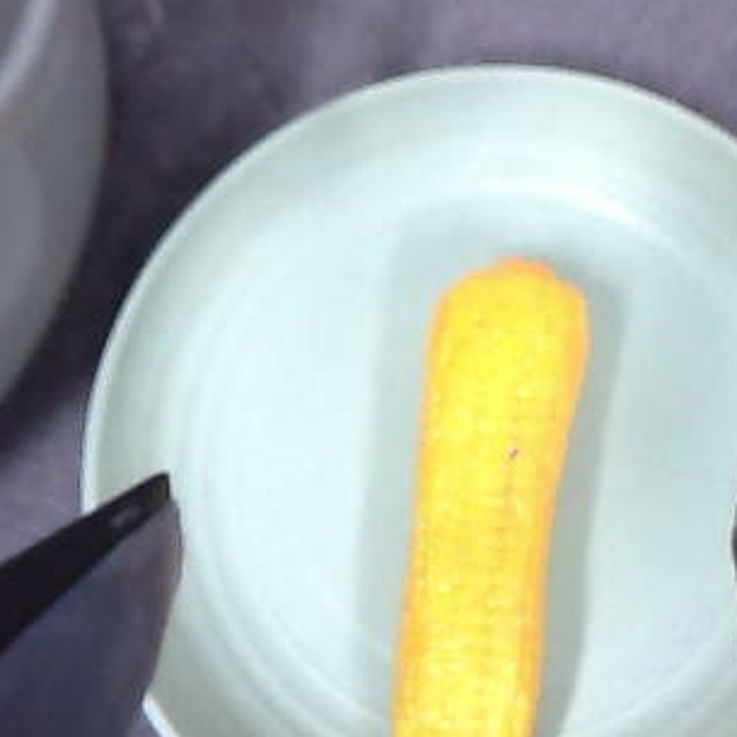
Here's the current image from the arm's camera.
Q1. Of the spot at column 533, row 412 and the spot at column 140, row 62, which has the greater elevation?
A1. The spot at column 533, row 412 is higher.

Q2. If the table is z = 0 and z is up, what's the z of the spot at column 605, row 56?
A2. Its height is 0.0 centimeters.

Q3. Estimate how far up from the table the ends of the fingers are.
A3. The drop is 15.6 centimeters.

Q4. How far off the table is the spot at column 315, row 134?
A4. It's 2.5 centimeters up.

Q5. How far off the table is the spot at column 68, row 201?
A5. It's 4.7 centimeters up.

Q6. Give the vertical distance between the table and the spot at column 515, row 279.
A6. It's 3.8 centimeters up.

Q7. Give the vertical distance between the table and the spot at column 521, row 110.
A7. Its height is 2.1 centimeters.

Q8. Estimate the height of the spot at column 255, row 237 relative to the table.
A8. Its height is 1.6 centimeters.

